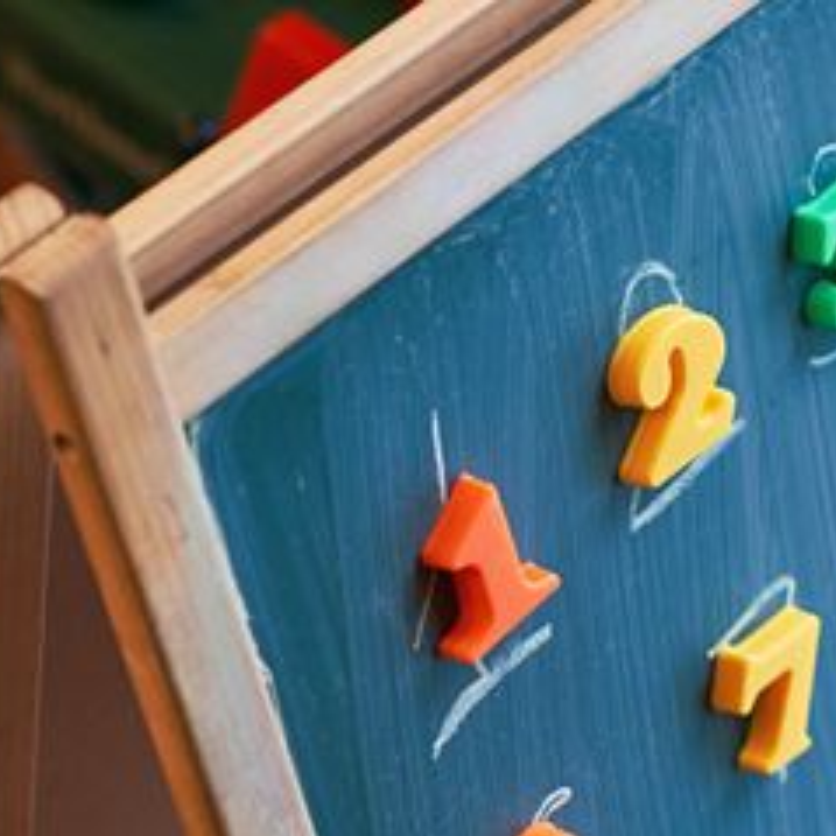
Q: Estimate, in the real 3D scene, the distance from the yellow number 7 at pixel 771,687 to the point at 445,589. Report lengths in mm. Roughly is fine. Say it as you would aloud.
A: ninety-eight millimetres
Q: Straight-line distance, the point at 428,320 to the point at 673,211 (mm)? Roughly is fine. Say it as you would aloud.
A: sixty-five millimetres
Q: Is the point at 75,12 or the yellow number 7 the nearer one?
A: the yellow number 7
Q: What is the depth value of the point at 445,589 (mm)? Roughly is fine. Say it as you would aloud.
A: seven hundred thirty-two millimetres
